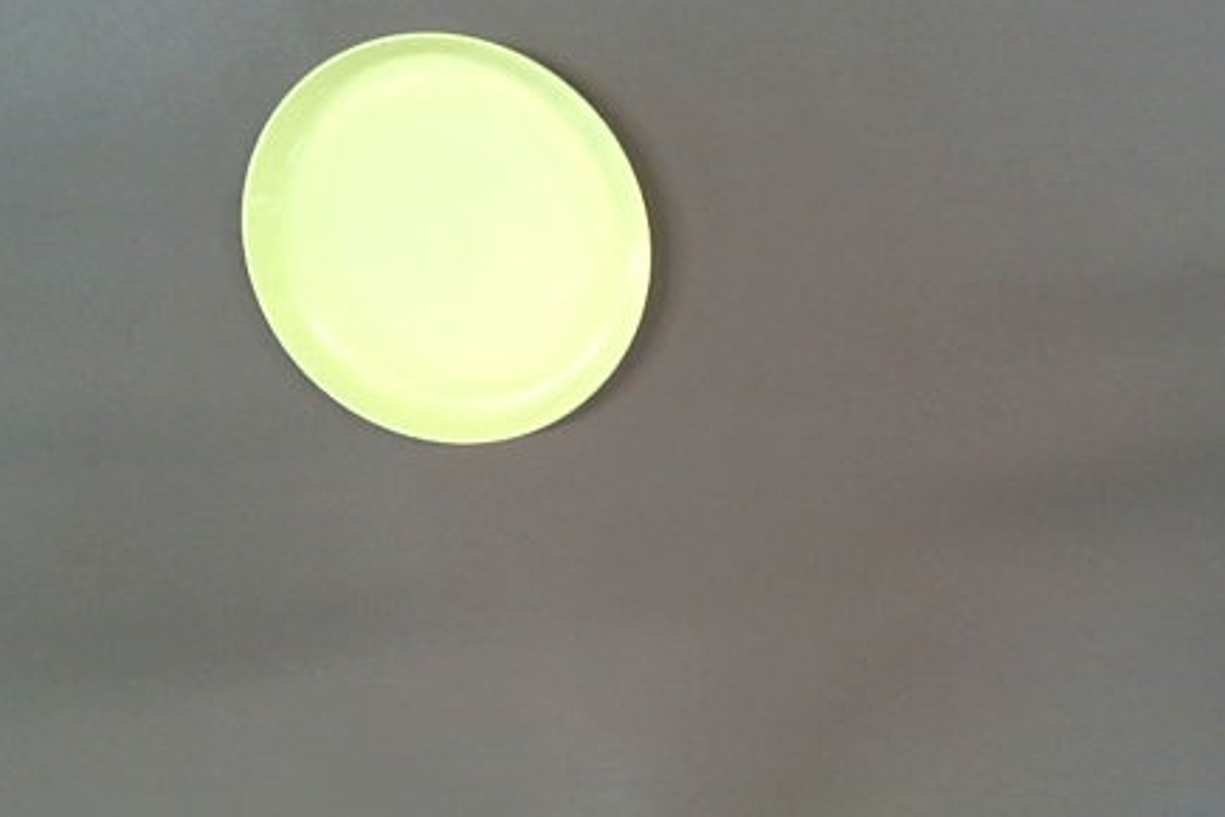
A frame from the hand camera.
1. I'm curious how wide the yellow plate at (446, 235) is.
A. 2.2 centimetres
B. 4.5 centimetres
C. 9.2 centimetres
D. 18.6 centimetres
D
